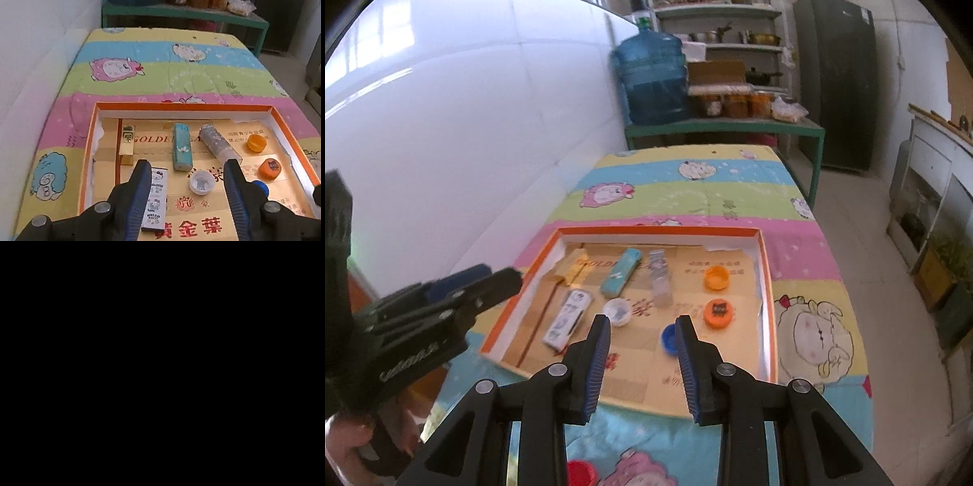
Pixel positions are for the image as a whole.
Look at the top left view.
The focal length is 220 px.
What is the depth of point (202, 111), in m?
0.353
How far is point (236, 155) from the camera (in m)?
0.278
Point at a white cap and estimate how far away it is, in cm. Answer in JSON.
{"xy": [201, 183], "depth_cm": 25.7}
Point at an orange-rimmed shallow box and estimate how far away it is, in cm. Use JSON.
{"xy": [289, 132], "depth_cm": 32.5}
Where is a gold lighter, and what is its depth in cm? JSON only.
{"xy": [127, 145], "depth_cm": 26.8}
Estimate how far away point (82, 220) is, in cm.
6.7
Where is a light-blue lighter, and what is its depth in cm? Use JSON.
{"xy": [182, 150], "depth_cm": 28.3}
